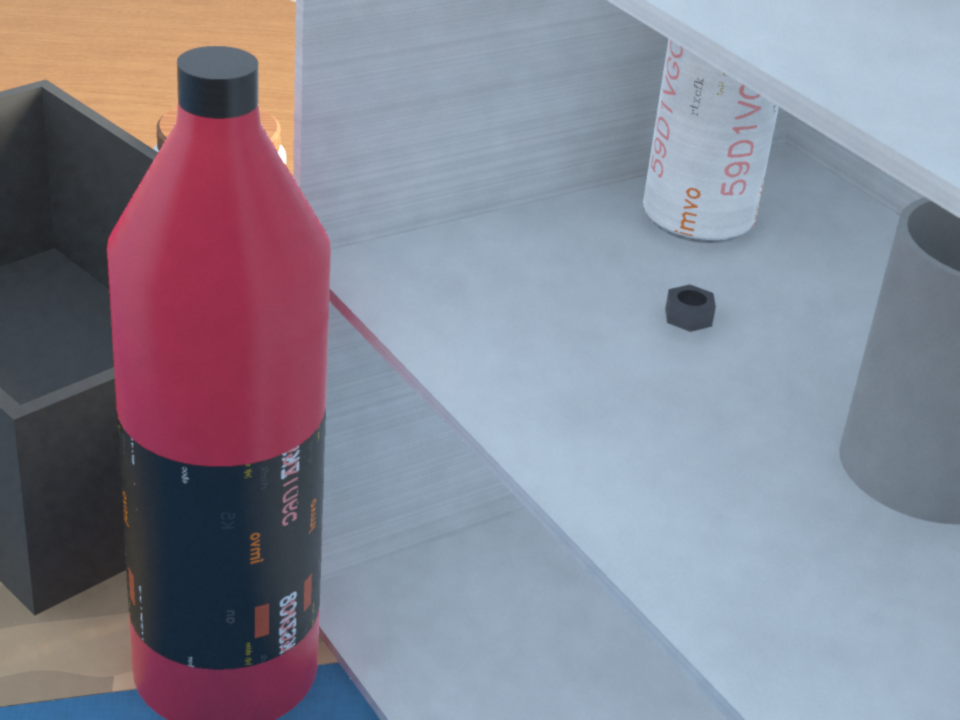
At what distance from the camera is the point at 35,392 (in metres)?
0.926

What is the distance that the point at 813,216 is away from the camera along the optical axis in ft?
2.495

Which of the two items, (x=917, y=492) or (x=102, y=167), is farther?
(x=102, y=167)

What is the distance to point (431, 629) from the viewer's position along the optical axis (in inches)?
30.94

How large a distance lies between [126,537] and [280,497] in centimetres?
8.1

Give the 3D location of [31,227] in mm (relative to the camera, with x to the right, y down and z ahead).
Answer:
(-293, -87, 1039)

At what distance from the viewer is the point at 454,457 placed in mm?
814

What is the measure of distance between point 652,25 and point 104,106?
2859 millimetres

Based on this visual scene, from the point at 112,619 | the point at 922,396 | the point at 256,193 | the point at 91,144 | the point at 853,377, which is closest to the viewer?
the point at 922,396

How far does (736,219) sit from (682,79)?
0.072 m

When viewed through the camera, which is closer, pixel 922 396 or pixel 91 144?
pixel 922 396

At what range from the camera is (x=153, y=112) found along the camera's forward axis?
124.18 inches

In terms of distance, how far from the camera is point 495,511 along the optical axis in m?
0.854

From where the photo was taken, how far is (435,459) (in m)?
0.807

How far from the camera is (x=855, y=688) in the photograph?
502 mm

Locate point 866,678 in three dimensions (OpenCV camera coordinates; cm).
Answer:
(12.3, 10.1, 50.6)

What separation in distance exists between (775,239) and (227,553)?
28.8cm
